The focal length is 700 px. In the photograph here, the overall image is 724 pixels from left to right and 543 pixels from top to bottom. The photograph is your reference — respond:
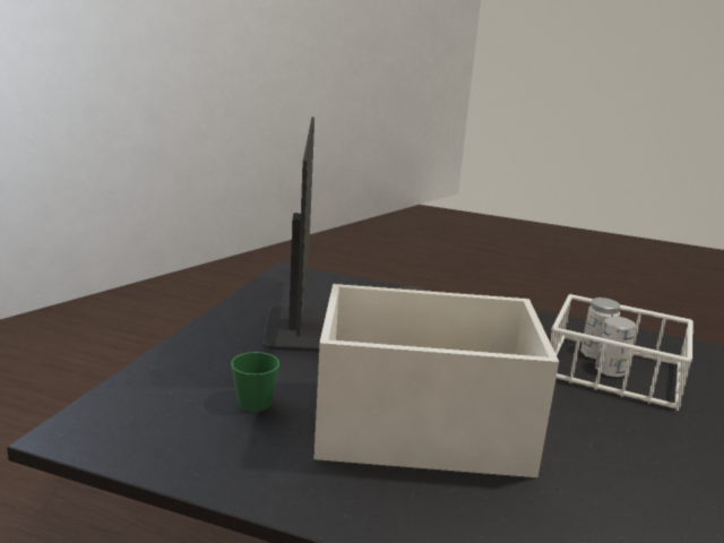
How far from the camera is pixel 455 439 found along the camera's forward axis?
116.0cm

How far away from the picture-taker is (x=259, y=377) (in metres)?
1.275

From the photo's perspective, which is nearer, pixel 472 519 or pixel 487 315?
pixel 472 519

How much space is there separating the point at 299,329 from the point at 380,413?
28.4 cm

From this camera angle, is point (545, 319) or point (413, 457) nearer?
point (413, 457)

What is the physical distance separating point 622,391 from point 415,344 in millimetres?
460

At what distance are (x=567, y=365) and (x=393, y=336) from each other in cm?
46.0

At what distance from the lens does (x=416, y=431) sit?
1.158 metres

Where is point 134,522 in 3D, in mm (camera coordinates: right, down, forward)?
(-696, 765, 2128)

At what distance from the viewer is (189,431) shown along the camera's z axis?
123.8 cm

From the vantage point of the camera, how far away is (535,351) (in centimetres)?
120.9

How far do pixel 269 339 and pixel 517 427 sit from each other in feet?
2.106

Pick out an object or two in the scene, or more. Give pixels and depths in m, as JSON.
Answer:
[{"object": "monitor", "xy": [312, 318], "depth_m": 1.704}, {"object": "cup", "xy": [255, 386], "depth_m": 1.283}, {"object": "can", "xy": [614, 354], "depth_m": 1.516}]

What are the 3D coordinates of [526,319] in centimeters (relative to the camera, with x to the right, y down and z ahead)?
(30.7, 9.0, 129.8)

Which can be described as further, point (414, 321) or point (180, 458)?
point (414, 321)

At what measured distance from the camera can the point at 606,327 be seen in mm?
1517

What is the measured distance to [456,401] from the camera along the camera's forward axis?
113.5 cm

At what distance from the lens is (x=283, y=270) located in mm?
2027
